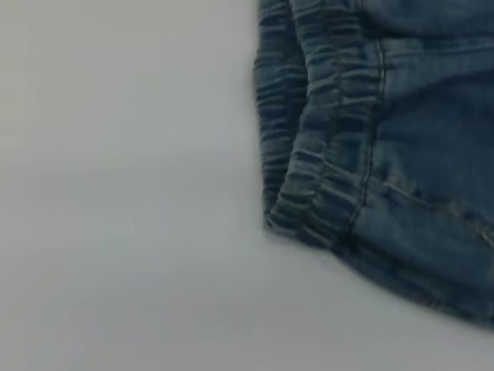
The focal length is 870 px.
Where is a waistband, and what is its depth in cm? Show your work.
Position in the image: (317, 63)
Edge pixels: (255, 76), (383, 76)
Size in pixels = 383 - 255 = 128 px
Real size: about 6.6 cm
Depth = focal length * real size / size in pixels = 870 * 6.6 / 128 = 44.9 cm
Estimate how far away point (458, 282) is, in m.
0.421
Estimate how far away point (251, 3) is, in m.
0.483
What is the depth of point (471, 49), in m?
0.449
